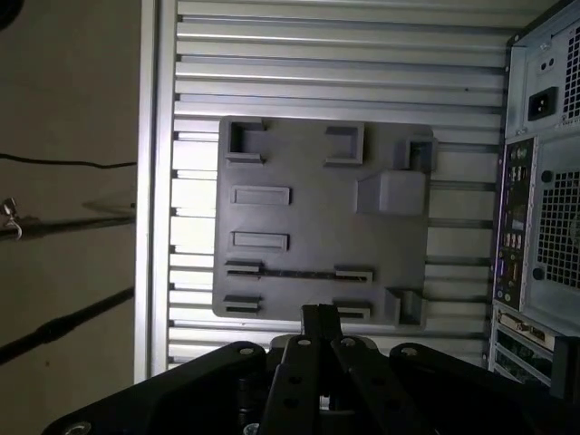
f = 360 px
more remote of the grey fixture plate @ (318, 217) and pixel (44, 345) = pixel (44, 345)
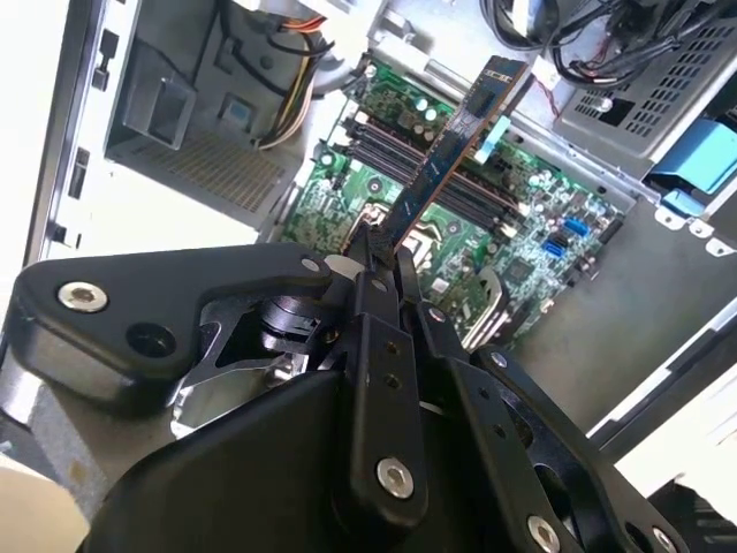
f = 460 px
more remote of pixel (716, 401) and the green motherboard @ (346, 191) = pixel (716, 401)
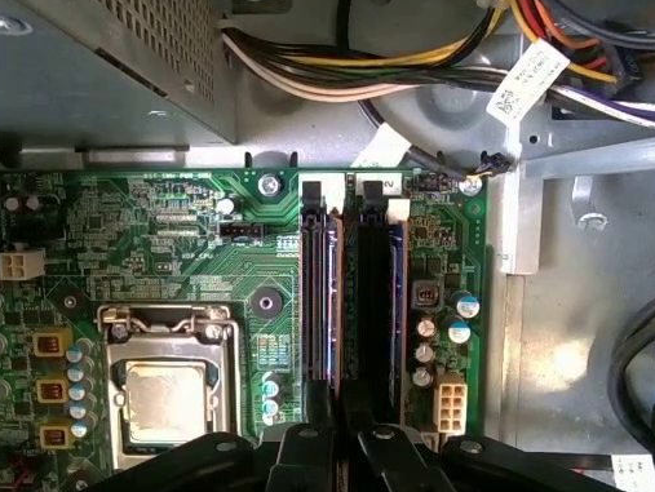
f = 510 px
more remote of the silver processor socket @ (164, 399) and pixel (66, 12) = the silver processor socket @ (164, 399)
